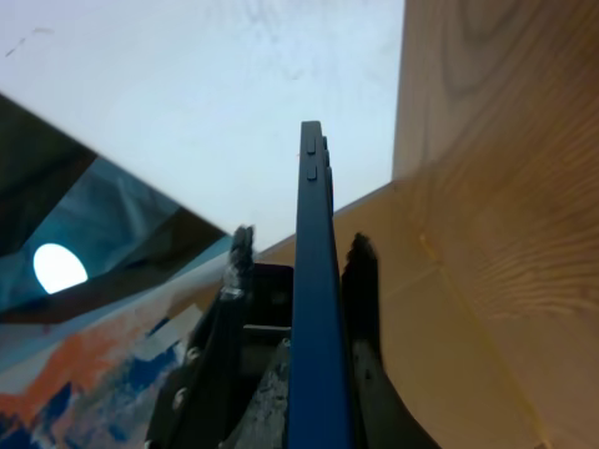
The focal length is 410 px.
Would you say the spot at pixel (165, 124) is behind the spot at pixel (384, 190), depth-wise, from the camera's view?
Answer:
no
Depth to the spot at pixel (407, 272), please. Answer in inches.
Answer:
around 35.0 inches
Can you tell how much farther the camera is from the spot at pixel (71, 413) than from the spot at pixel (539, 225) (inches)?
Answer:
around 21.5 inches
